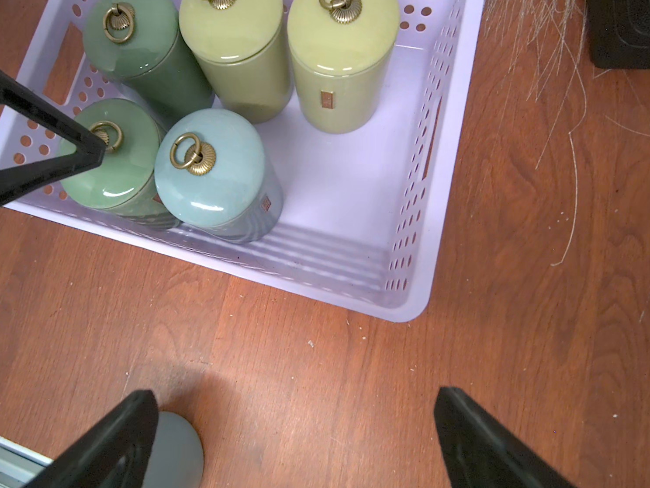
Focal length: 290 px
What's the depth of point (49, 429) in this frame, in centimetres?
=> 25cm.
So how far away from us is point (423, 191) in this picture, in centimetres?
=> 21cm.
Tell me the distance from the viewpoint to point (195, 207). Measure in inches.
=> 7in.
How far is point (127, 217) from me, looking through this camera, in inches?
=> 9in.
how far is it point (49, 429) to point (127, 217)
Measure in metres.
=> 0.21m.
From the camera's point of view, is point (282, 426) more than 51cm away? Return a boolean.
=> False
